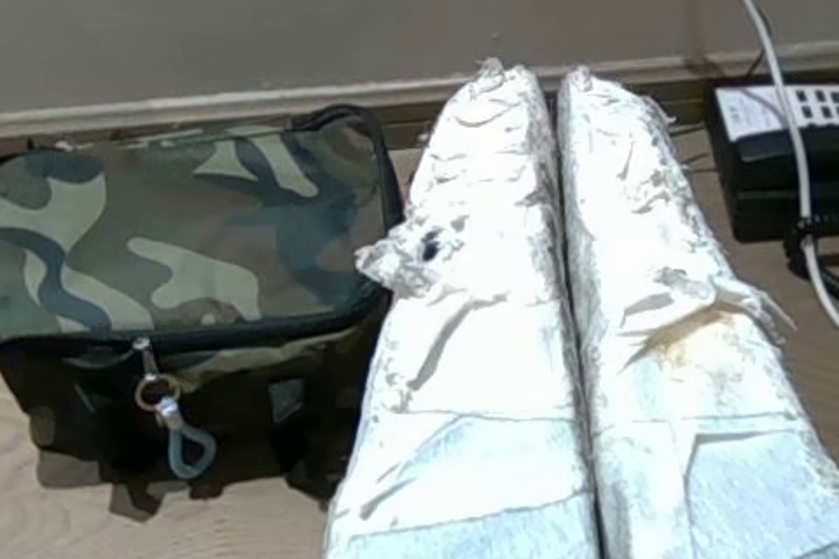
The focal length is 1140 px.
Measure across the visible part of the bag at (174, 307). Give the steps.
Actual size ≈ 24.7 cm
Opposite edges: (163, 455), (188, 131)
Size in the image = √((188 - 163)² + (455 - 131)²) = 325 px
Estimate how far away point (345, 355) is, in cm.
78.4
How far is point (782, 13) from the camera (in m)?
1.014
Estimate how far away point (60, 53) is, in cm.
103.2
